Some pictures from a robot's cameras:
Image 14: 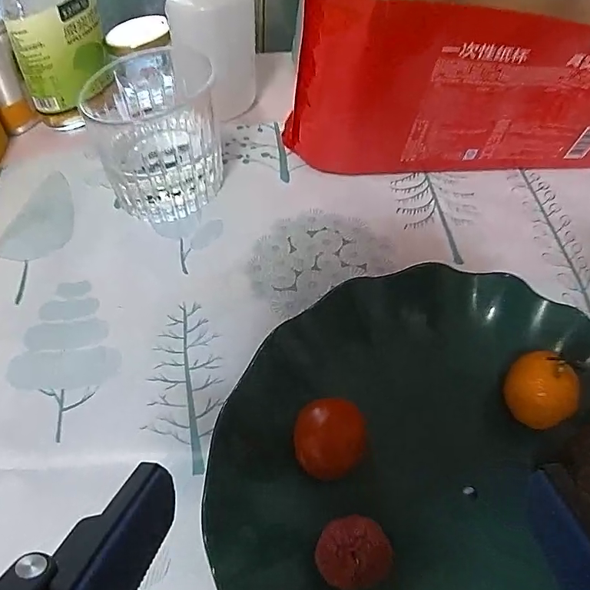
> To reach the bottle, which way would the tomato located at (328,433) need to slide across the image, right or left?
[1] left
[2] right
[1] left
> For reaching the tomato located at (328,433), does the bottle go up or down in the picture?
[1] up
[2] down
[2] down
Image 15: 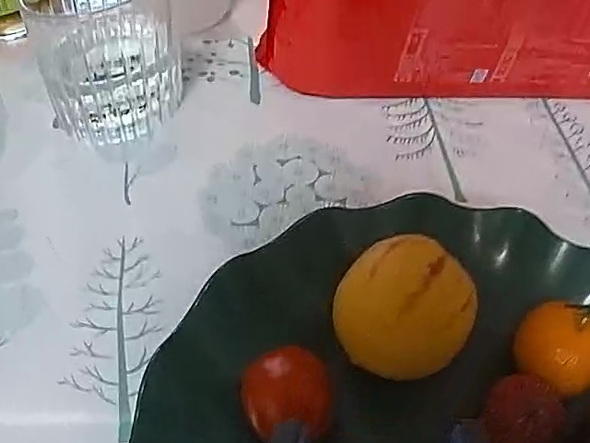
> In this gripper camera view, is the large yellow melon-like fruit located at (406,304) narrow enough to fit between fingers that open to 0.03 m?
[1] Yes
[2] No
[2] No
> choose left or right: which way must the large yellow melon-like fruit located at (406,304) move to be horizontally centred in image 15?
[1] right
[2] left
[2] left
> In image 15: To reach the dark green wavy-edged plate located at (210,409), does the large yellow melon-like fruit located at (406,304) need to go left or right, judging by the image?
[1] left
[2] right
[1] left
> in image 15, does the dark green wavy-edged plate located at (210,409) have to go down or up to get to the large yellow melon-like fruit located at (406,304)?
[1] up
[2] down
[1] up
